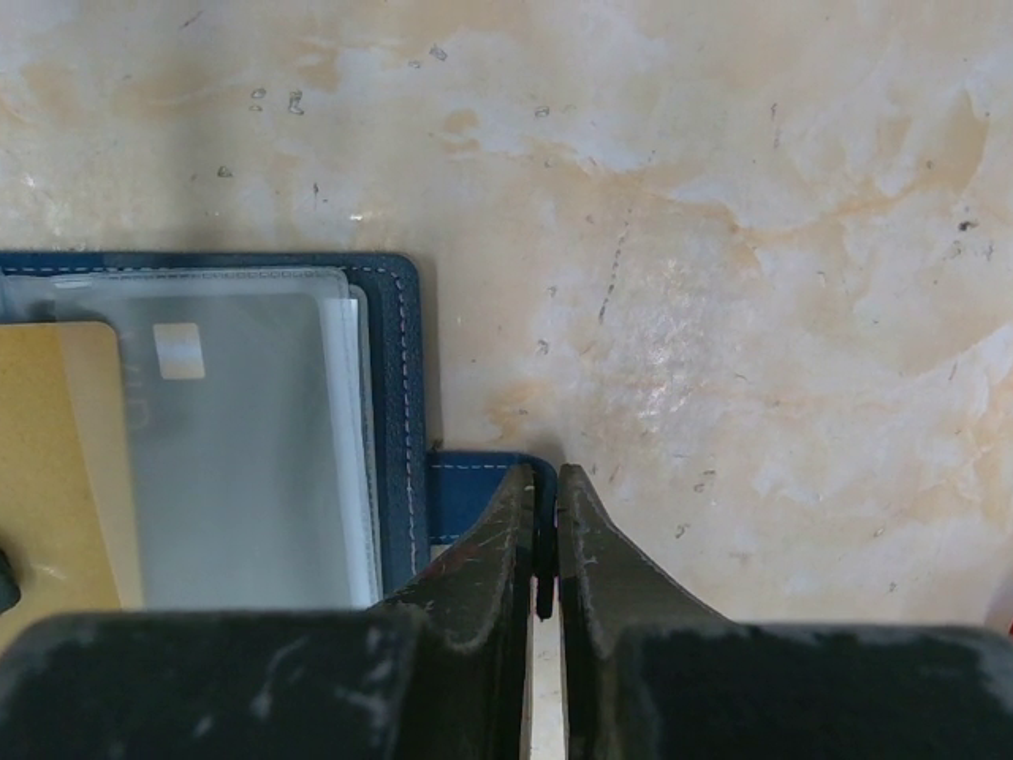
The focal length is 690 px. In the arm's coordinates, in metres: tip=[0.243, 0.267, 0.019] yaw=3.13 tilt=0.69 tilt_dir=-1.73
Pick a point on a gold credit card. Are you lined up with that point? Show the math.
Gold credit card: pixel (8, 452)
Spot straight below the gripper: (548, 471)
Error right in the image ≈ -0.104 m
Error up in the image ≈ 0.011 m
Image right, in the arm's axes = (cos(yaw), sin(yaw)) = (cos(3.13), sin(3.13)) = (-1.000, 0.012)
Image up, in the arm's axes = (-sin(yaw), cos(yaw)) = (-0.012, -1.000)
Move = error right × image right + error up × image up = -0.104 × (-1.000, 0.012) + 0.011 × (-0.012, -1.000) = (0.104, -0.012) m
Goal = tip + move = (0.243, 0.267) + (0.104, -0.012) = (0.347, 0.255) m
Length of the move = √(0.104² + (-0.012)²) = 0.105 m
Lined up (within 0.02 m)? 0.105 ≥ 0.02, so no
